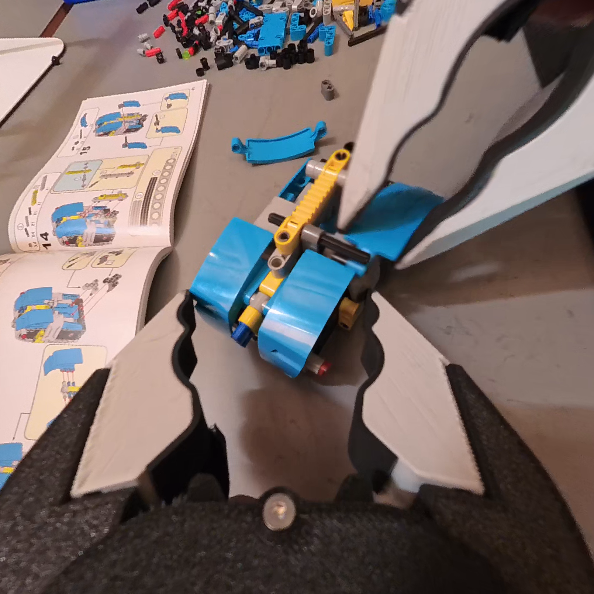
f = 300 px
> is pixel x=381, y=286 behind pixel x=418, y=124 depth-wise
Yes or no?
Yes
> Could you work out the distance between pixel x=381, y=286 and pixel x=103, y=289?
Roughly 0.168 meters
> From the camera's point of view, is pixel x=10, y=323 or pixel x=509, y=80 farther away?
Pixel x=509, y=80
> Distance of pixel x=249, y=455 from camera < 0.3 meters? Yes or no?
Yes
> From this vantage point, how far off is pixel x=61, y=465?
Roughly 0.057 meters
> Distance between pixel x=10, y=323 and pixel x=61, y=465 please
Roughly 0.172 meters
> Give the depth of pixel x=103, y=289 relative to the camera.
Roughly 0.176 meters
